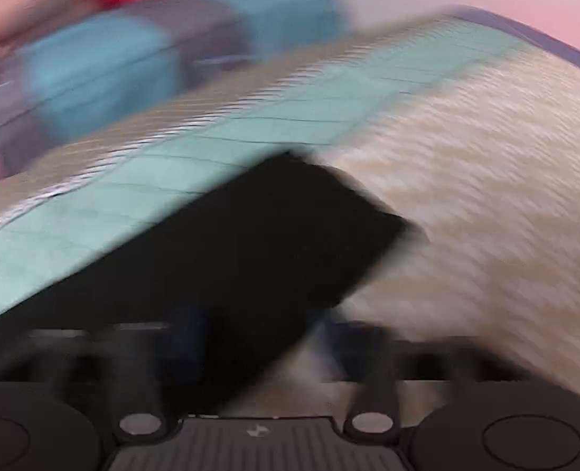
Operator: Which is at less depth: the surface at (x=499, y=239) or the surface at (x=298, y=134)?
[A] the surface at (x=298, y=134) [B] the surface at (x=499, y=239)
Robot: [B]
Operator: what depth is the surface at (x=7, y=203) at
[A] 23.3 cm [B] 33.5 cm
Robot: [A]
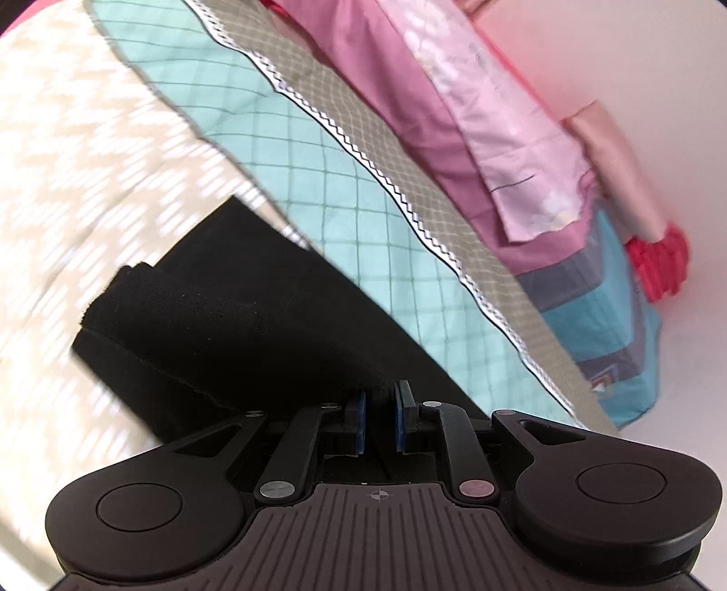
Operator: Which is at less depth: the surface at (x=185, y=57) or the surface at (x=557, y=131)?
[A] the surface at (x=185, y=57) [B] the surface at (x=557, y=131)
Robot: [A]
Operator: what depth is the surface at (x=434, y=398) at
[A] 12.2 cm [B] 24.1 cm
Robot: [B]
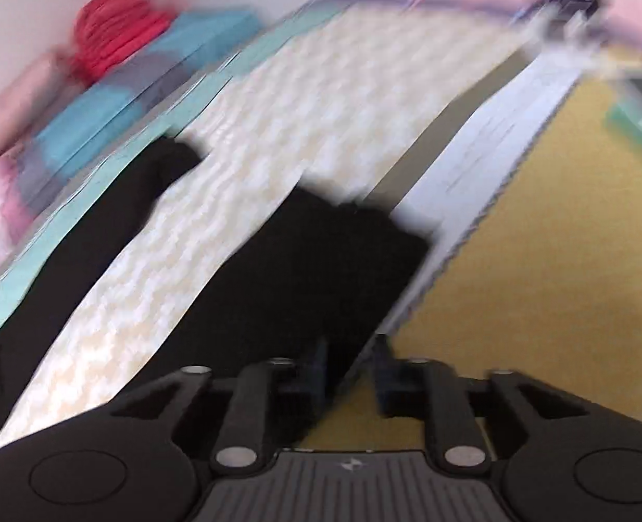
Operator: Which is at less depth: the surface at (x=250, y=185) or the surface at (x=57, y=237)?
[A] the surface at (x=250, y=185) [B] the surface at (x=57, y=237)
Robot: [A]
Operator: what depth is the surface at (x=521, y=117) at
[A] 51.0 cm [B] 232.7 cm [C] 23.9 cm [D] 108.9 cm
Robot: [C]
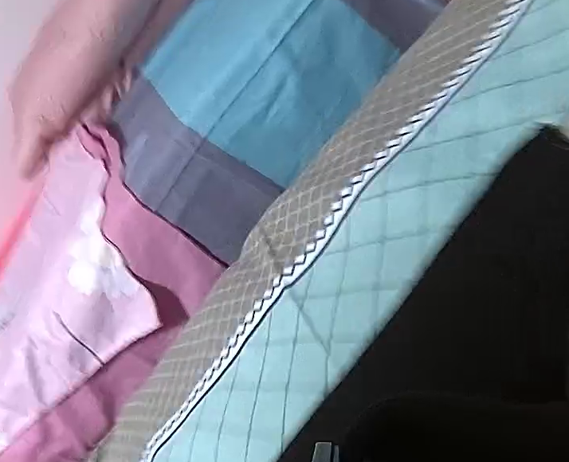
Operator: Which is at less depth: the surface at (x=56, y=131) or the surface at (x=327, y=108)?
[A] the surface at (x=56, y=131) [B] the surface at (x=327, y=108)
Robot: [B]
Operator: what depth is the surface at (x=280, y=209) at
[A] 38.8 cm [B] 27.2 cm [C] 19.0 cm [D] 13.3 cm
Robot: [A]
